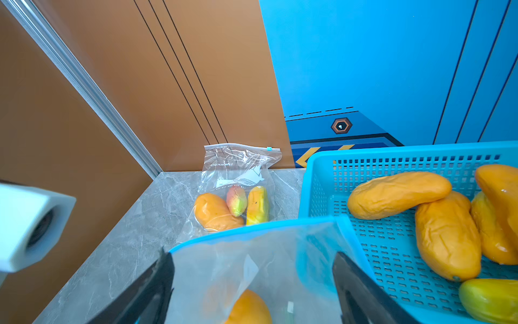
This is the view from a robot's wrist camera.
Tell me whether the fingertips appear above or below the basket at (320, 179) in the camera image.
Below.
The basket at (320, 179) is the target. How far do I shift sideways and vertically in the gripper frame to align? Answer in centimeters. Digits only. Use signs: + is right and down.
[14.4, 13.0]
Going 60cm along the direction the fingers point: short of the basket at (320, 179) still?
No.
